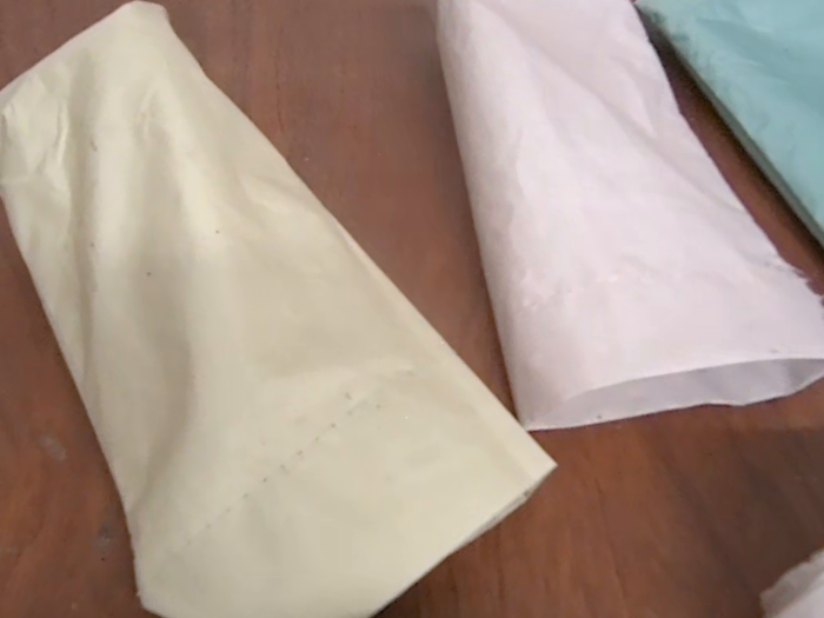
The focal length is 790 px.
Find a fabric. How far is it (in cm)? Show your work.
Position in the image: (313, 451)
Opposite edges: (98, 435), (341, 227)
Span in the image = √((341 − 98)² + (435 − 227)²) = 320 px
Physical span ≈ 7.4 cm
Distance = focal length × physical span / span in the image = 790 × 7.4 / 320 = 18.3 cm
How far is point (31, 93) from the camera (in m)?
0.207
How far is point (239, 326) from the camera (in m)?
0.176
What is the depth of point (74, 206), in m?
0.201
